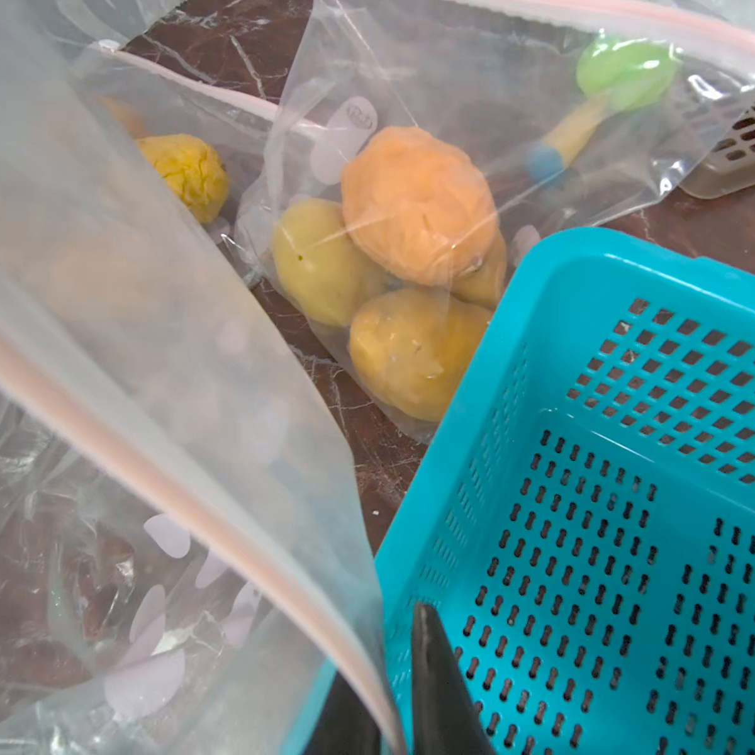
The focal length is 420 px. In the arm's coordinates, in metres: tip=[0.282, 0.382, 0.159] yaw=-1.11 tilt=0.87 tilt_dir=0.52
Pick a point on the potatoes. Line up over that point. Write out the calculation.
Potatoes: pixel (325, 267)
Spot straight below the gripper: (405, 609)
Error right in the picture: about -0.042 m
Error up in the picture: about 0.143 m
Picture right, in the arm's axes = (cos(yaw), sin(yaw)) = (cos(-1.11), sin(-1.11)) = (0.445, -0.896)
Picture up, in the arm's axes = (-sin(yaw), cos(yaw)) = (0.896, 0.445)
Move = error right * picture right + error up * picture up = -0.042 * (0.445, -0.896) + 0.143 * (0.896, 0.445) = (0.109, 0.101) m
Goal = tip + move = (0.282, 0.382) + (0.109, 0.101) = (0.391, 0.483) m
Distance to move = sqrt(0.109^2 + 0.101^2) = 0.149 m
Lined up to begin with (within 0.02 m)? 0.149 >= 0.02, so no
